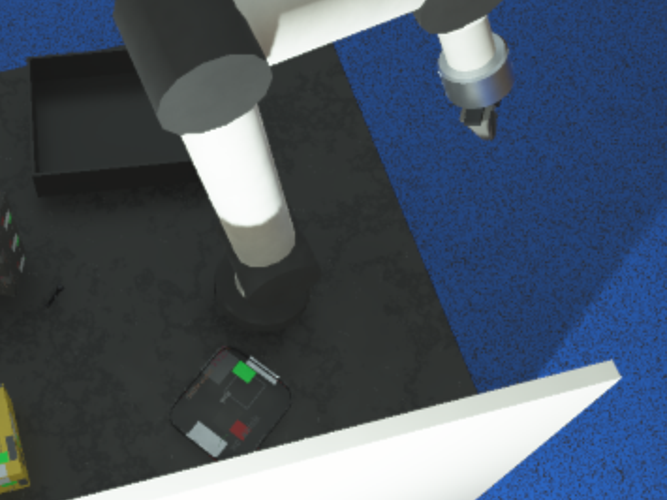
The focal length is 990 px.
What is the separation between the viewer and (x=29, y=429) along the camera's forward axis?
1.29 meters

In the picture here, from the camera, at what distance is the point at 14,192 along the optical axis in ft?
4.75

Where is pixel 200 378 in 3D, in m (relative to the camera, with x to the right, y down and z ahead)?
(-0.183, 0.177, 1.355)

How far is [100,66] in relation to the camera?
153.6 centimetres

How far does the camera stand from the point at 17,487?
1.25 meters

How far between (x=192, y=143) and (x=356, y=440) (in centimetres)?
33.2

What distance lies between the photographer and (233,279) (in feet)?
4.57

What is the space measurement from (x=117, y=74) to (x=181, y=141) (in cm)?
16.5

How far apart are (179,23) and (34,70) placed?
789 mm

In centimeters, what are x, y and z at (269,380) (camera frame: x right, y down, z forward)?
(-8.8, 18.0, 136.8)

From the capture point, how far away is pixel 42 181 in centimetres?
141.1

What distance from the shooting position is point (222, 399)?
1.35 m

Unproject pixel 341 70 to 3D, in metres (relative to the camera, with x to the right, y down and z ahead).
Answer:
(0.010, -0.289, 1.620)

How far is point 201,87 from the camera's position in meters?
0.82

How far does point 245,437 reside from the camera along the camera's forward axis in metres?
1.33
